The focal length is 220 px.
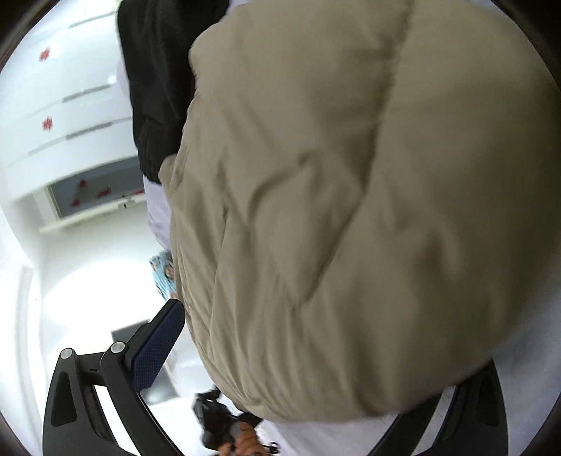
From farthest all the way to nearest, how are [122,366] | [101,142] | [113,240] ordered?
1. [113,240]
2. [101,142]
3. [122,366]

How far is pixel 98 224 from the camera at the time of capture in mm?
1910

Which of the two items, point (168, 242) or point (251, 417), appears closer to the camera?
point (251, 417)

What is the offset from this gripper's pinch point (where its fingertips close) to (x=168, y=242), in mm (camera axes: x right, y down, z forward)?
(-457, -21, 727)

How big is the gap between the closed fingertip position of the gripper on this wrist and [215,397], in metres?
0.357

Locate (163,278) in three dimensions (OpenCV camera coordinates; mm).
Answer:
(-447, 159, 784)

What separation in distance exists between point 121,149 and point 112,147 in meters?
0.109

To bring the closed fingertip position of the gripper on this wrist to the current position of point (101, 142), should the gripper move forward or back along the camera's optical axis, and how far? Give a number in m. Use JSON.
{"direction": "forward", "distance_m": 1.234}

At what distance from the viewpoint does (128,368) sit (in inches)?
2.23

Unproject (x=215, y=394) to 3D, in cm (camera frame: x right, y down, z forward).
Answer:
(-11.7, 30.4, 33.5)

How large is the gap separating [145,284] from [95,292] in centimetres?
56.6

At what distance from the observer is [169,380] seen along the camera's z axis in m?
1.215

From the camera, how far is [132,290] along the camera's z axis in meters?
1.639

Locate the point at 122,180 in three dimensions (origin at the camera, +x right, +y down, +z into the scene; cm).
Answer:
(-179.3, -68.6, 202.6)

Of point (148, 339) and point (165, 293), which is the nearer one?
point (148, 339)

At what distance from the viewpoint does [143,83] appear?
24.6 cm

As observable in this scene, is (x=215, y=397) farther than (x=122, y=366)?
Yes

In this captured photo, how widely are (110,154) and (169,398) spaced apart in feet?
6.995

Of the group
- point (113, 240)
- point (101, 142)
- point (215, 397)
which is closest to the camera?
point (215, 397)

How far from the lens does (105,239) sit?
1.845 m

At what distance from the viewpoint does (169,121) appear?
0.266 m

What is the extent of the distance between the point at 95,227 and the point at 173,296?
2011mm

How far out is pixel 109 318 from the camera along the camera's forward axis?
140.9 centimetres

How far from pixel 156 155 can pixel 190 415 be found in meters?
1.606

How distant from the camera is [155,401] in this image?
106.9 cm

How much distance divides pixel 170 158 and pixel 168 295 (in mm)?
688
